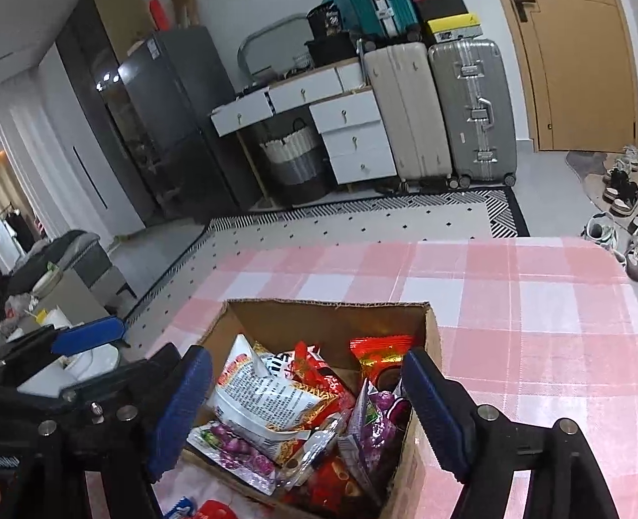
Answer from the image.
line length the surface at (193, 257) to the surface at (552, 412): 193 cm
the surface at (96, 122) camera distance: 201 cm
distance the surface at (96, 122) to the surface at (131, 190): 77 cm
farther target (the surface at (369, 79), the surface at (552, 412)): the surface at (369, 79)
the surface at (193, 257) camera depth: 183 cm
viewer distance to the surface at (307, 327): 26 cm
